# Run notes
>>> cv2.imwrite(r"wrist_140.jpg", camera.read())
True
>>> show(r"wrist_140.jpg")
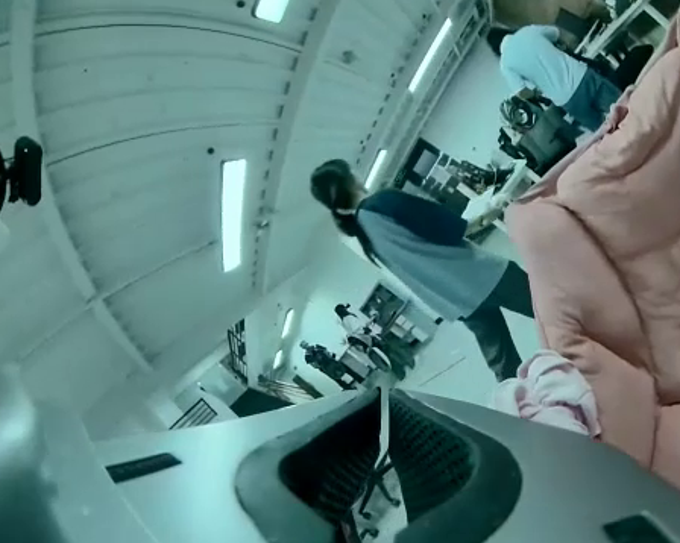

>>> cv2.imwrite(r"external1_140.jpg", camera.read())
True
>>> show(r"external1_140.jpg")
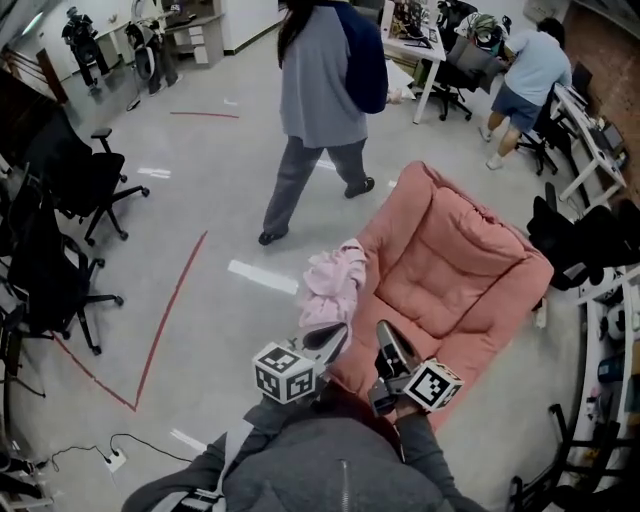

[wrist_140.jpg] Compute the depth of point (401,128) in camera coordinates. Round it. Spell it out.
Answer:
Three hundred ninety-three centimetres.
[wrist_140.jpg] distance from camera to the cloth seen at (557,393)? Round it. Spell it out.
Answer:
Twenty-one centimetres.
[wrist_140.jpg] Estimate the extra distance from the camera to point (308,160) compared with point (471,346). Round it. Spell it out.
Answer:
Ninety centimetres.
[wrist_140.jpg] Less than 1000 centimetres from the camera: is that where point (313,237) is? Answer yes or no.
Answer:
Yes.
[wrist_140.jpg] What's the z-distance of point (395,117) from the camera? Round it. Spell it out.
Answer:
Three hundred forty centimetres.
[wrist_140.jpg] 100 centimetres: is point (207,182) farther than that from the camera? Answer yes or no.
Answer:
Yes.
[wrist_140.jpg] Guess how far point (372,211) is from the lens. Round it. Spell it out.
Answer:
Eighty-five centimetres.
